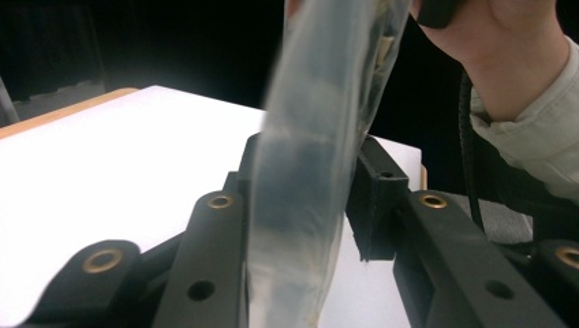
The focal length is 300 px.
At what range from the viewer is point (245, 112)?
51.6 centimetres

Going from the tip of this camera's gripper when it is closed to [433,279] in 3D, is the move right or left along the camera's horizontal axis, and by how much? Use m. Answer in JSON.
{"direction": "right", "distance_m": 0.023}

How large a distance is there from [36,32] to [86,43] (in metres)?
0.331

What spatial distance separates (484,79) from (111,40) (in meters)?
1.421

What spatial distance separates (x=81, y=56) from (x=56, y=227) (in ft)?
8.281

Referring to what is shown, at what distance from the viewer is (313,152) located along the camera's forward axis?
0.070 m

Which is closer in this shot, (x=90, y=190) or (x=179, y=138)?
(x=90, y=190)

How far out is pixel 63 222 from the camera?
268 millimetres

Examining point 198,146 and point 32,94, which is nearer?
point 198,146

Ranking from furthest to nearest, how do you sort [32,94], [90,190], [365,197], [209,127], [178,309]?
[32,94]
[209,127]
[90,190]
[365,197]
[178,309]

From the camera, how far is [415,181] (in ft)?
1.235

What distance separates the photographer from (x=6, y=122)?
4.796 feet

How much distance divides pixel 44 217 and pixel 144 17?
3.917 ft

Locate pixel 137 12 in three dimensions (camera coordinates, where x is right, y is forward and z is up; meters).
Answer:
(-0.623, 1.203, 0.619)

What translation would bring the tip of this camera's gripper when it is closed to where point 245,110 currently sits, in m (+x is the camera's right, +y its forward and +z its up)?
(-0.084, 0.420, 0.092)

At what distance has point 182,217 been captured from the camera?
287 millimetres

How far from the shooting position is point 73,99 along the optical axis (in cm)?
208.1

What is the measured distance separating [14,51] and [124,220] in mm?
2314

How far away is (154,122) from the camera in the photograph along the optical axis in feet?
1.489

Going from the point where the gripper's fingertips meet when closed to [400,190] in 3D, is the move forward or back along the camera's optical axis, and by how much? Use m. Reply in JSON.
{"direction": "back", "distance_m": 0.028}

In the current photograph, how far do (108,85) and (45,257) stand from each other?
52.45 inches

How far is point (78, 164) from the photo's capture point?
0.345 metres

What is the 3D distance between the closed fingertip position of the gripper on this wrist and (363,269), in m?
0.186

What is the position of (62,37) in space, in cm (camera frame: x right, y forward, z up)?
(-159.4, 205.9, 88.7)

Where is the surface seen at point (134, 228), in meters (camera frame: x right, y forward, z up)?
(-0.142, 0.269, -0.059)

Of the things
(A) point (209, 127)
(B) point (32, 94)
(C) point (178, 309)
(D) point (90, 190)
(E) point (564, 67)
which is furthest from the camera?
(B) point (32, 94)
